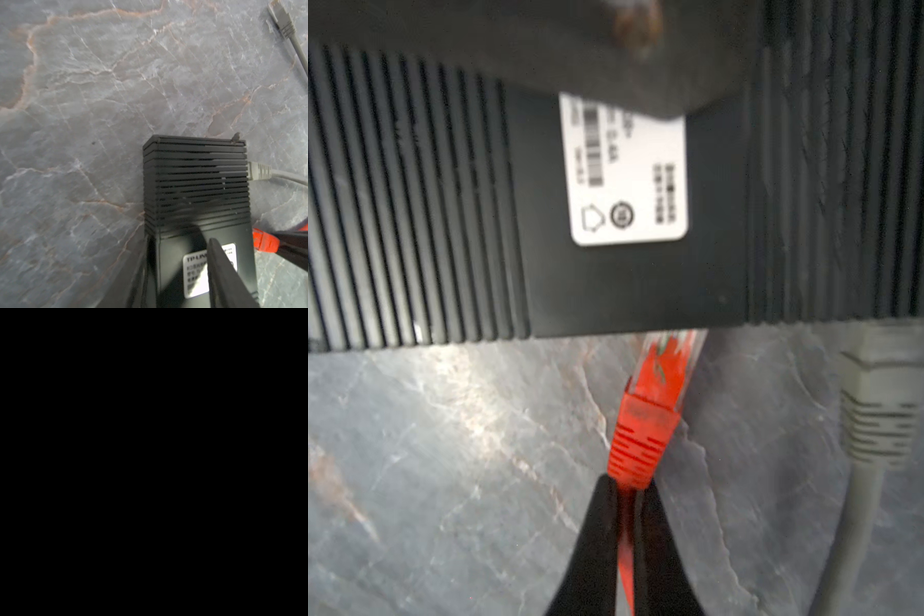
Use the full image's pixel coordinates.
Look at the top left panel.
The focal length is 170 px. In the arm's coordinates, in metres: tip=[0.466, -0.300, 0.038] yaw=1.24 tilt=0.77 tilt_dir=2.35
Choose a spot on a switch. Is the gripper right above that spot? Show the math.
Switch: at (194, 181)
Where the gripper would land: (173, 251)
Offset right in the picture: about 0.010 m
Offset up in the picture: about 0.035 m
Picture right, in the arm's axes = (cos(yaw), sin(yaw)) = (cos(1.24), sin(1.24)) = (0.325, 0.946)
Picture up, in the arm's axes = (-sin(yaw), cos(yaw)) = (-0.946, 0.325)
Move = offset right * picture right + offset up * picture up = 0.010 * (0.325, 0.946) + 0.035 * (-0.946, 0.325) = (-0.030, 0.021) m
Target = tip + move = (0.466, -0.300) + (-0.030, 0.021) = (0.436, -0.279) m
Distance to move = sqrt((-0.030)^2 + 0.021^2) = 0.037 m
Lined up (within 0.02 m)? 0.037 >= 0.02, so no
